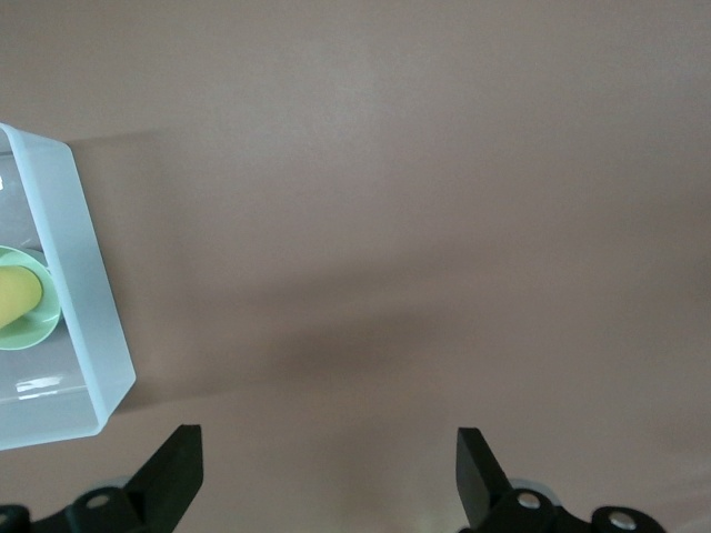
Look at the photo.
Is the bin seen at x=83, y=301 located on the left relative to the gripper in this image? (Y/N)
Y
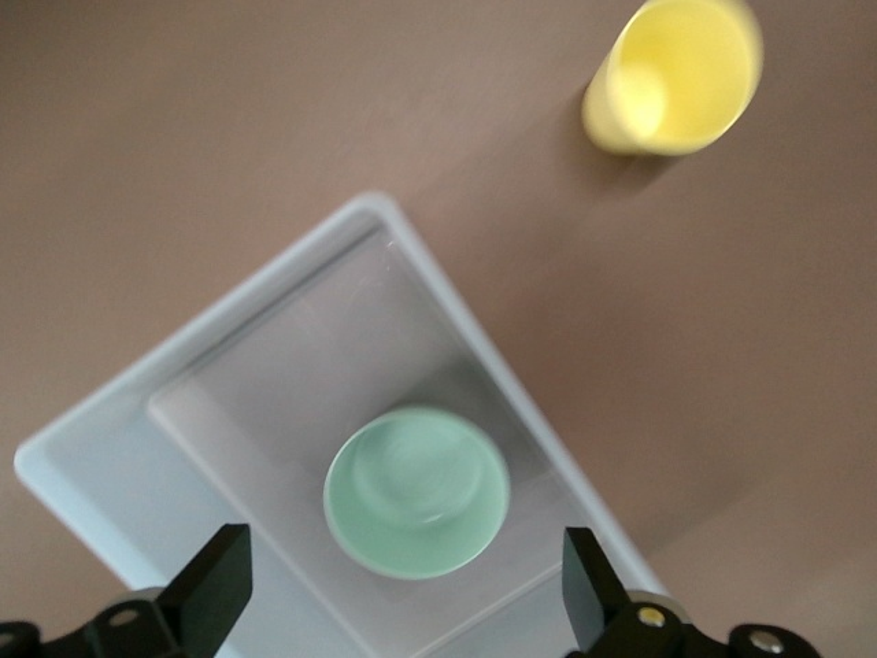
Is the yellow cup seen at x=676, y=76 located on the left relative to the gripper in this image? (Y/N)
N
